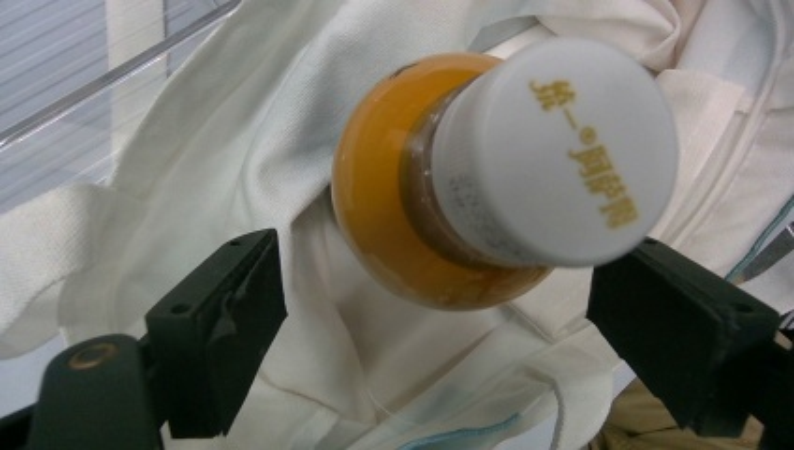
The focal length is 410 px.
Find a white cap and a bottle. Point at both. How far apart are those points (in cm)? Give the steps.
White cap: pixel (555, 162), depth ≈ 5.1 cm
Bottle: pixel (506, 162), depth ≈ 5.0 cm
Offset in the image plane ≈ 0.6 cm
Depth offset = 5.1 - 5.0 = 0.1 cm
Straight-line distance = √(offset in the image plane² + depth offset²) = √(0.6² + 0.1²) = 0.6 cm
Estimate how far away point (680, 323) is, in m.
0.071
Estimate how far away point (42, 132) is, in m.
0.180
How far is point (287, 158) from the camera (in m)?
0.143
